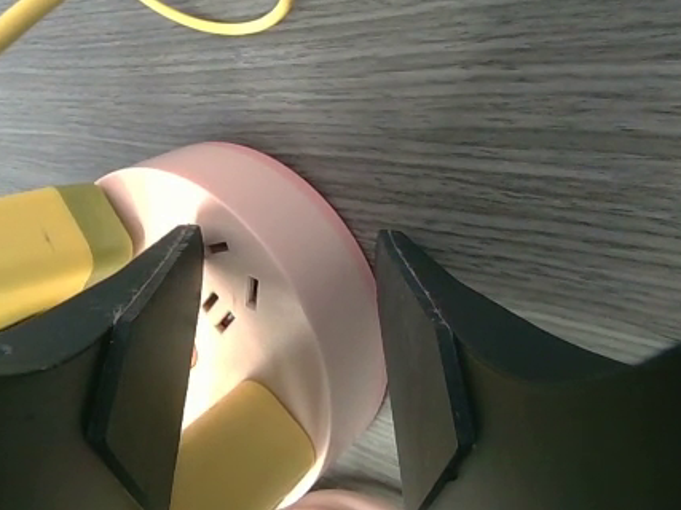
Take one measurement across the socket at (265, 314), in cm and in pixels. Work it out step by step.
True size ≈ 8.8 cm
Endpoints: (204, 143), (322, 472)
Apparent size = √((322 - 204)² + (472 - 143)²) = 350 px
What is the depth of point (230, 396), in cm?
14.8
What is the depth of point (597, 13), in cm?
10.7
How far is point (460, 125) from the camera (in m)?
0.131
